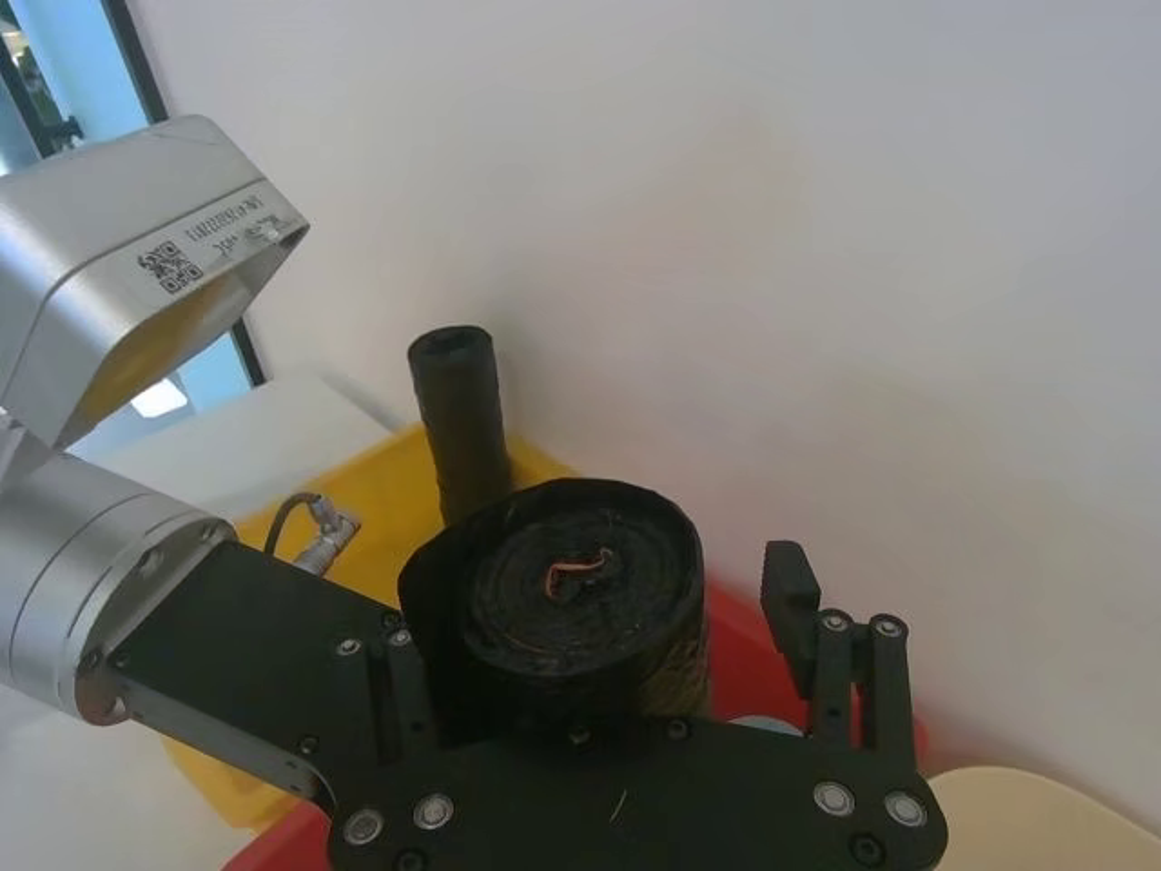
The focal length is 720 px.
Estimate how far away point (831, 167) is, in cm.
23.7
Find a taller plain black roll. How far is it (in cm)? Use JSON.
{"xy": [454, 362], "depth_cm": 37.6}
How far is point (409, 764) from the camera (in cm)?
11.0
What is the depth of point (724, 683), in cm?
36.3
